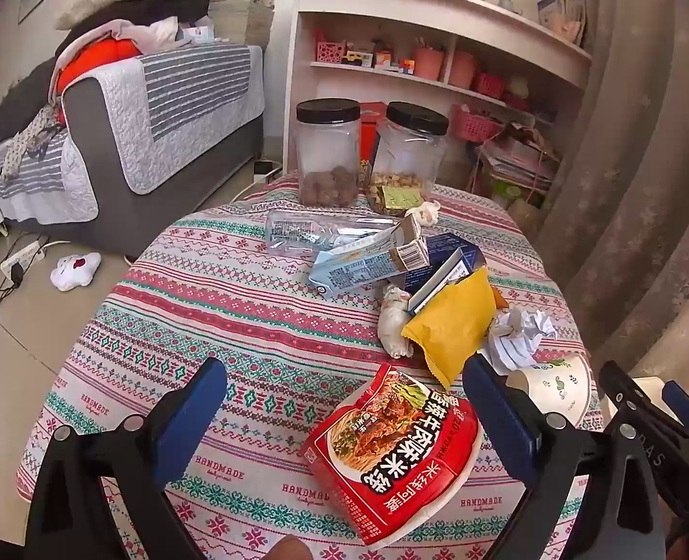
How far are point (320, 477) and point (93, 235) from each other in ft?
2.778

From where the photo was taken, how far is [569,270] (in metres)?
0.680

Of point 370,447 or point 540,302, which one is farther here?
point 540,302

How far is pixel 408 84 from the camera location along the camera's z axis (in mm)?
991

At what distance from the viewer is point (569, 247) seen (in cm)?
64.4

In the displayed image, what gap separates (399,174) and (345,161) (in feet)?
0.259

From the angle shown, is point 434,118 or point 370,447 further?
point 434,118

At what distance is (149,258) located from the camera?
326mm

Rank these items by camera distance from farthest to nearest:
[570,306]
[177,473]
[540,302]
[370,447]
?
[570,306]
[540,302]
[370,447]
[177,473]

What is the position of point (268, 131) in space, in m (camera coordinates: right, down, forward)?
(-0.331, -0.647, 1.144)

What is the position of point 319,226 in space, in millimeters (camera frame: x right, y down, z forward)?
(-28, -59, 322)

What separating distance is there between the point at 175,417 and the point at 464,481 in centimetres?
15.4

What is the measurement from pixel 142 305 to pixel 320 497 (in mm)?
264

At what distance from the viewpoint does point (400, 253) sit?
263 millimetres

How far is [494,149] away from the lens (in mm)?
823

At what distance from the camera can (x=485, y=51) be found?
2.484ft

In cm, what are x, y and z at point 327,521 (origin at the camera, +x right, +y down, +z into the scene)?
(-1.3, 17.6, 16.3)

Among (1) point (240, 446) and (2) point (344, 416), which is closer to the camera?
(2) point (344, 416)

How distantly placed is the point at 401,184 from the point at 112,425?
470 millimetres

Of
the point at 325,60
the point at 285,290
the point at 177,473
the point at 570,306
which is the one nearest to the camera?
the point at 177,473

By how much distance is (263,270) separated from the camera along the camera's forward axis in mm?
337

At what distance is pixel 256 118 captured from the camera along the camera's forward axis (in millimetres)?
984

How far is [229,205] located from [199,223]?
109 mm
